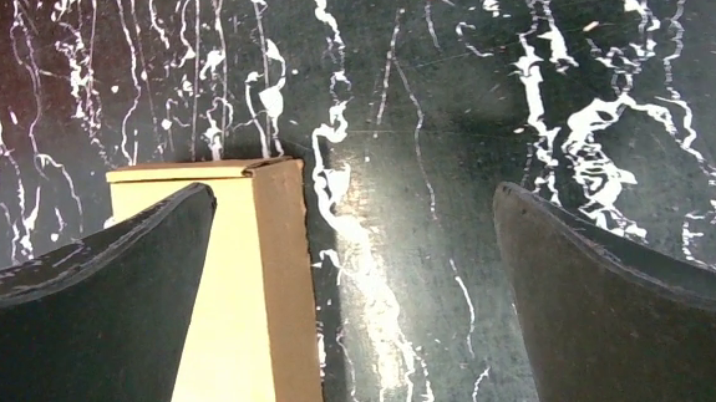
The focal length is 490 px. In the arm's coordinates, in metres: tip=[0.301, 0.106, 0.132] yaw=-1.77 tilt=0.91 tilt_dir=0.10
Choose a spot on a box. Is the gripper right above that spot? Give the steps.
Box: at (248, 373)
Spot straight below the gripper: (438, 169)
Offset right in the picture ~ -0.087 m
Offset up in the picture ~ -0.102 m
Picture right, in the arm's axes = (cos(yaw), sin(yaw)) = (cos(-1.77), sin(-1.77)) = (-0.198, -0.980)
Picture up, in the arm's axes = (-sin(yaw), cos(yaw)) = (0.980, -0.198)
Move = offset right * picture right + offset up * picture up = -0.087 * (-0.198, -0.980) + (-0.102) * (0.980, -0.198) = (-0.083, 0.105) m
Goal = tip + move = (0.301, 0.106) + (-0.083, 0.105) = (0.218, 0.211) m
Length of the move = sqrt((-0.083)**2 + 0.105**2) = 0.134 m
Lined up (within 0.02 m)? 0.134 >= 0.02, so no
